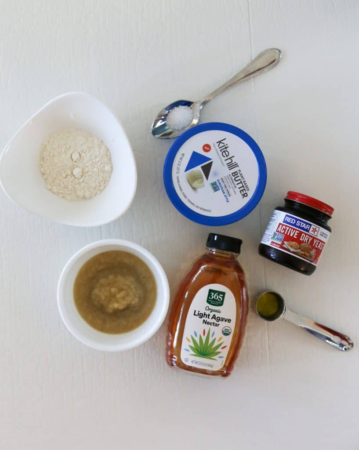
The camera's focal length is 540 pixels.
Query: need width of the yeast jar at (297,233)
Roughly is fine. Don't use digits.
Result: Sixty-nine millimetres
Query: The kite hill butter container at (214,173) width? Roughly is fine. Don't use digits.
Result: One hundred eighteen millimetres
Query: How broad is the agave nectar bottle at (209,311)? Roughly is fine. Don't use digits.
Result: Eighty-four millimetres
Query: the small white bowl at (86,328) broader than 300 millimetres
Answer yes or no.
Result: No
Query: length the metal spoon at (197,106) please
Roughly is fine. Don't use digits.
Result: One hundred eighty-three millimetres
